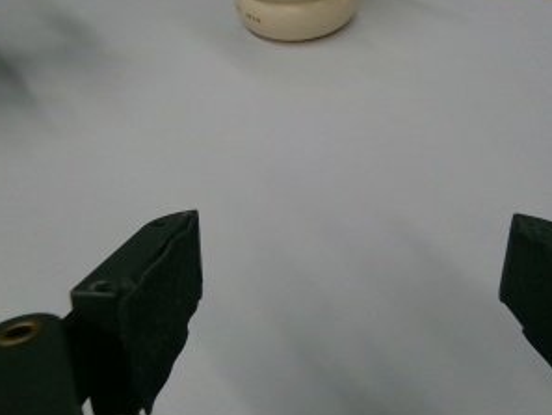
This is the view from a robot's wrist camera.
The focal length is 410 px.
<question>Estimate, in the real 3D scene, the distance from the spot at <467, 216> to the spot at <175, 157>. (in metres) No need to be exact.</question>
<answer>0.18 metres</answer>
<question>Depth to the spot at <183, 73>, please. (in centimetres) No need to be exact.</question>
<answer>32 centimetres</answer>
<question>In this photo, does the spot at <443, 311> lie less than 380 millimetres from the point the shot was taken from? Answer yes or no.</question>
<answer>Yes</answer>
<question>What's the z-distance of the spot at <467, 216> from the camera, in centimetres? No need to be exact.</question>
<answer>20 centimetres</answer>
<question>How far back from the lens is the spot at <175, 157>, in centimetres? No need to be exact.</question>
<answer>26 centimetres</answer>
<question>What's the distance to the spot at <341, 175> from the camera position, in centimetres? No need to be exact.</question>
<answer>23 centimetres</answer>
